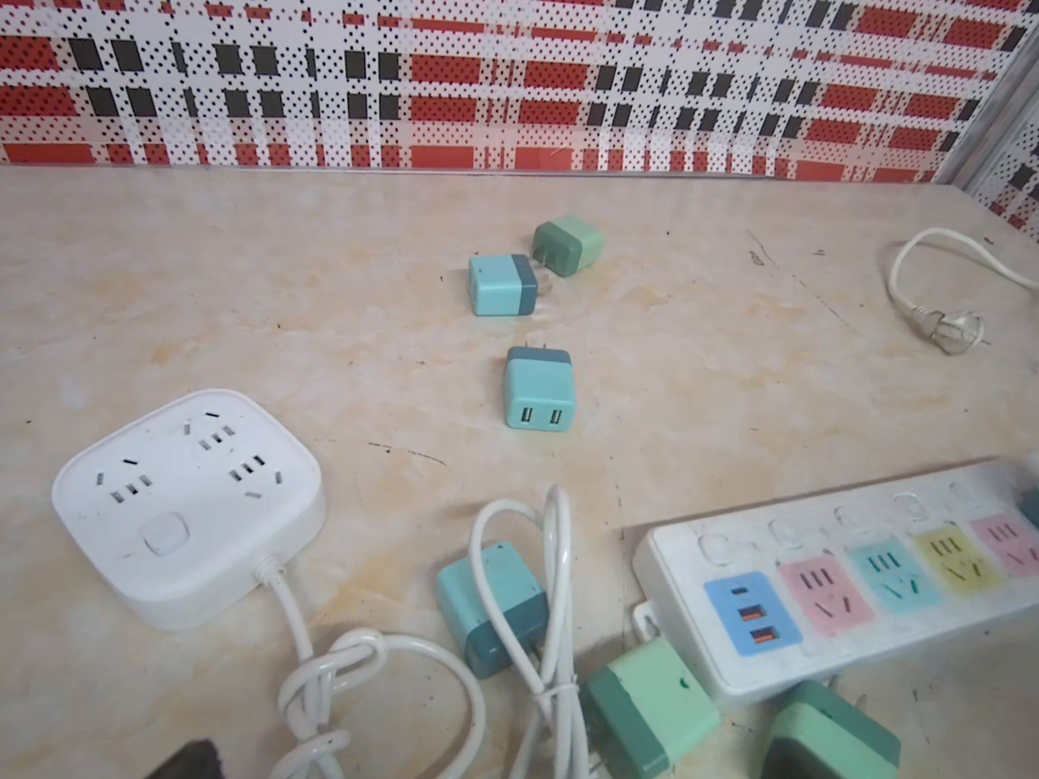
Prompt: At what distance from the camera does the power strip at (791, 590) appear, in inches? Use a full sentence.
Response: The power strip at (791, 590) has a depth from the camera of 10.2 inches.

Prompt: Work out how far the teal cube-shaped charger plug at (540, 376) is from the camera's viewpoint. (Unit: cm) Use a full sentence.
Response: In this image, the depth of the teal cube-shaped charger plug at (540, 376) is roughly 33.6 centimetres.

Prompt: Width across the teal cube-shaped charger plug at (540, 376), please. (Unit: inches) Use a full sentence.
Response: To fit around the teal cube-shaped charger plug at (540, 376), the fingers should spread 1.7 inches.

